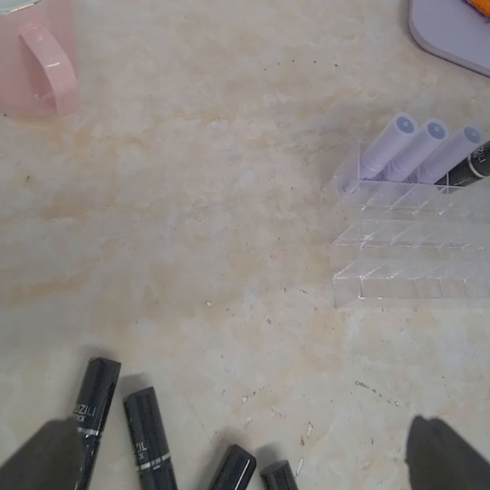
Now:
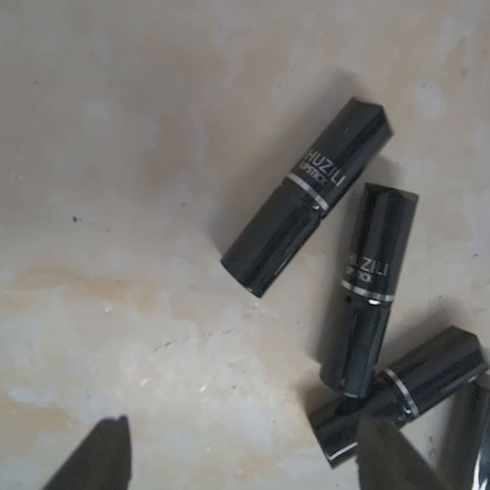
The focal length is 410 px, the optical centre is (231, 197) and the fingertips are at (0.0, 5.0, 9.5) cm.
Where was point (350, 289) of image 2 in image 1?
[140, 469]
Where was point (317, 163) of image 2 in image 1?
[80, 411]
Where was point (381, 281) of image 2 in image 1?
[154, 451]
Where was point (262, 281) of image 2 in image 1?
out of view
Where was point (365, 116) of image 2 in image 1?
[94, 368]
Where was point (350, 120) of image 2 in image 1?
[89, 375]
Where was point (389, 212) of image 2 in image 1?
[139, 407]
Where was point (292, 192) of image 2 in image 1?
[73, 436]
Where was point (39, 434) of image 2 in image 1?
out of view
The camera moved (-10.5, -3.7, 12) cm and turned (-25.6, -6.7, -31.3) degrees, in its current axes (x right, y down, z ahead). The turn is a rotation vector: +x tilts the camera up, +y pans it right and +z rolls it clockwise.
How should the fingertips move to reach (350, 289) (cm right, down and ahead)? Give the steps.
In image 1: (140, 469)
Lens distortion: small
With the camera's turn undone = (140, 469) rotated by (25.6, 6.7, 31.3) degrees = (134, 200)
Disparity in x = 134 − 350 = -216 px
Pixels from centre = 134 − 231 = -97 px
Depth = (focal length × move right − pixels from centre × move ahead) ÷ disparity = (410 × (-10.5) − (-97) × 12) ÷ (-216) = (-4305 − (-1164)) ÷ (-216) = -3141 ÷ (-216) = 14.5 cm
Right of the camera ≈ 4.2 cm
Down from the camera ≈ 3.0 cm
From the fingertips = (right, down, depth) − fingertips = (4.2, 3.0, 14.5) − (0.0, 5.0, 9.5) = (4.2, -2.0, 5.0) cm
Would the fingertips close on that exact spot? no
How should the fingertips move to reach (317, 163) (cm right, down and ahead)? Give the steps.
In image 1: (80, 411)
Lens distortion: small
With the camera's turn undone = (80, 411) rotated by (25.6, 6.7, 31.3) degrees = (108, 133)
Disparity in x = 108 − 317 = -209 px
Pixels from centre = 108 − 231 = -123 px
Depth = (focal length × move right − pixels from centre × move ahead) ÷ disparity = (410 × (-10.5) − (-123) × 12) ÷ (-209) = (-4305 − (-1476)) ÷ (-209) = -2829 ÷ (-209) = 13.5 cm
Right of the camera = (x − centre x) × depth ÷ focal length = (317 − 231) × 13.5 ÷ 410 = 2.8 cm
Down from the camera = (y − centre y) × depth ÷ focal length = (163 − 197) × 13.5 ÷ 410 = -1.1 cm
From the fingertips = (right, down, depth) − fingertips = (2.8, -1.1, 13.5) − (0.0, 5.0, 9.5) = (2.8, -6.1, 4.0) cm
Would the fingertips close on that exact spot? no
